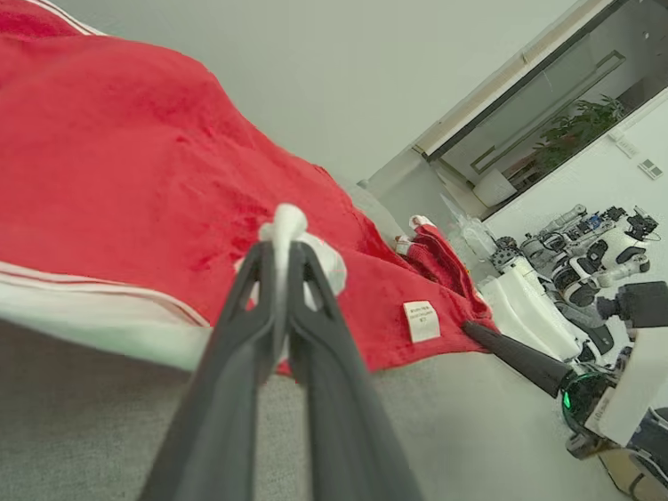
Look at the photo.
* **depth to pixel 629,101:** 433cm
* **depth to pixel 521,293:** 207cm
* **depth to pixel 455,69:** 109cm
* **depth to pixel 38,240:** 16cm
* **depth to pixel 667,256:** 349cm
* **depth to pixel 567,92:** 469cm
